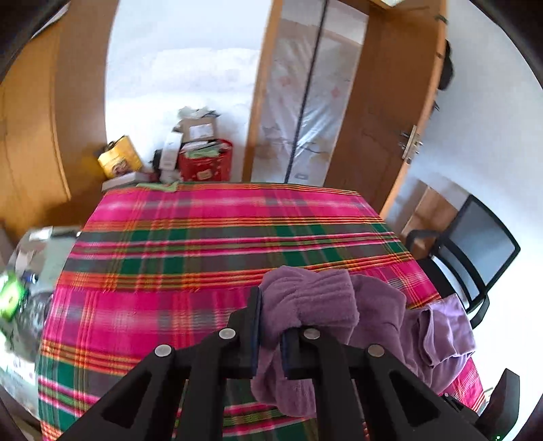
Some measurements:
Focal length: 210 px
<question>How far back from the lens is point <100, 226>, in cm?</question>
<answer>Approx. 33.4 cm.</answer>
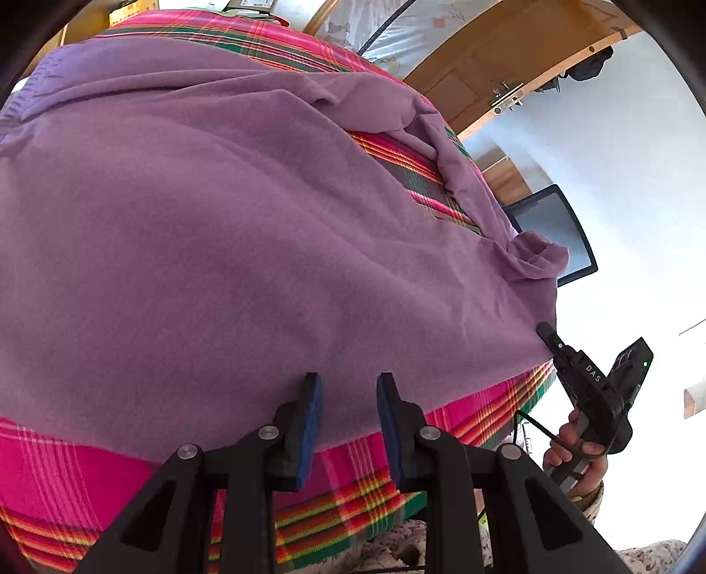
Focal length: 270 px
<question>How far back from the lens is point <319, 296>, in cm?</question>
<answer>Approx. 12.6 cm.</answer>
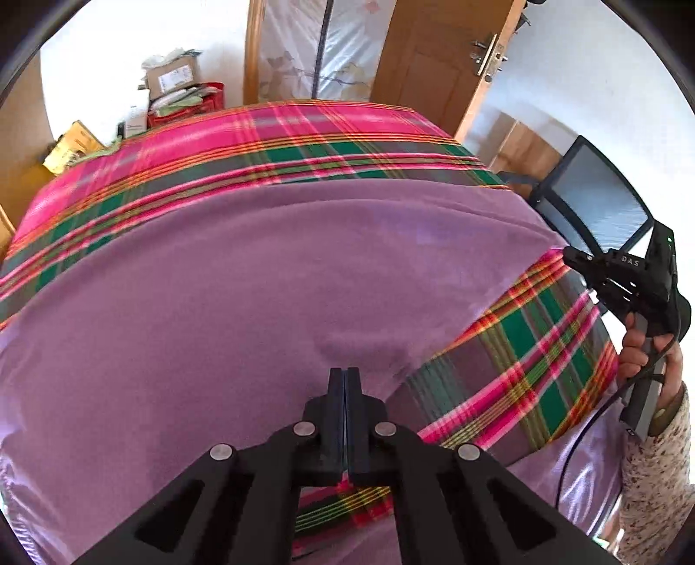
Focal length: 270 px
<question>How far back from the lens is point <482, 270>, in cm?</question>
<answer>Approx. 21.7 cm.</answer>
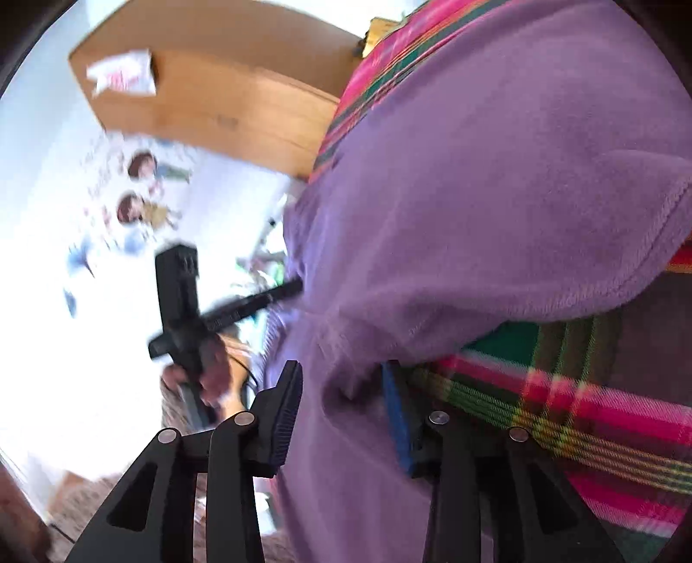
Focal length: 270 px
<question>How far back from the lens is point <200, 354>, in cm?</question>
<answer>Approx. 25.8 cm.</answer>
